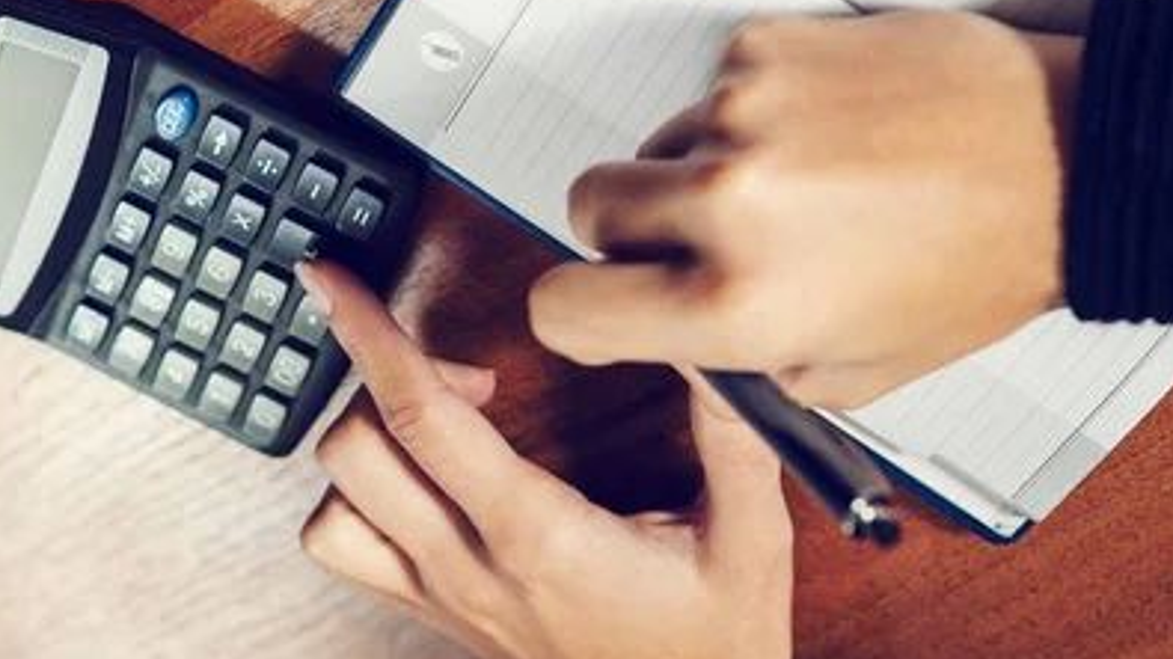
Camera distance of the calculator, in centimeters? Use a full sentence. Along the camera's viewing axis, the calculator is 53.3 centimeters out.
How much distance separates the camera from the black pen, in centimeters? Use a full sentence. The estimated depth of the black pen from the camera is 41.7 centimeters.
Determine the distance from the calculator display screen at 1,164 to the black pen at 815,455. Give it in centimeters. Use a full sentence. The distance separating the calculator display screen at 1,164 and the black pen at 815,455 is roughly 25.9 centimeters.
